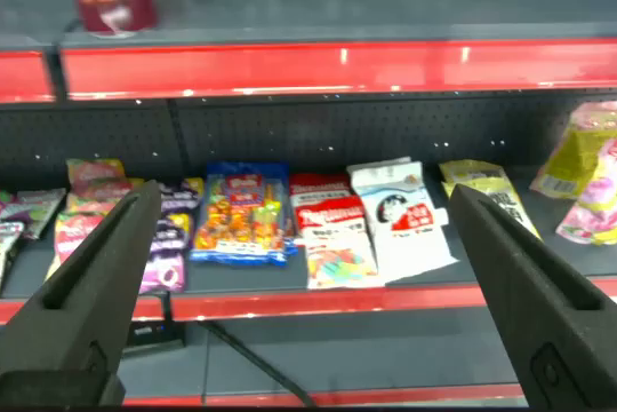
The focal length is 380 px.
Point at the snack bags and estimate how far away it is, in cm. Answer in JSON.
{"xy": [246, 212], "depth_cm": 67.2}
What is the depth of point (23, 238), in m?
0.676
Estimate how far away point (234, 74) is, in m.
0.309
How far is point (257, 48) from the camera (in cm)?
30.3
